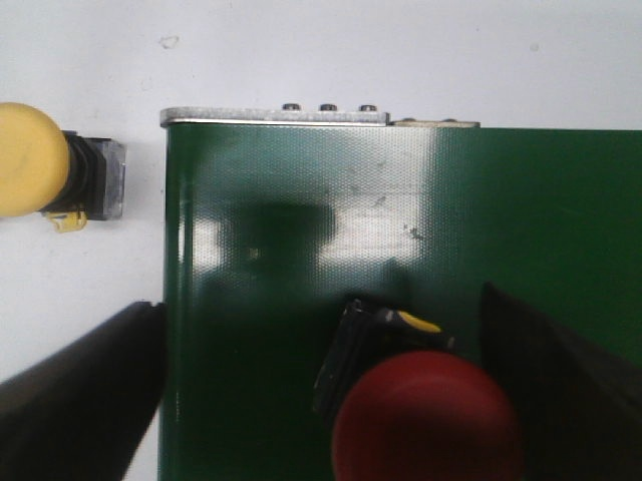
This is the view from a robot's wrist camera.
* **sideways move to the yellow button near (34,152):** left: 9 cm
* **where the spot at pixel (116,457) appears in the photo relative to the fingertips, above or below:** below
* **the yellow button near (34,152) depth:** 16 cm
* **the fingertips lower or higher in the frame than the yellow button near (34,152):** lower
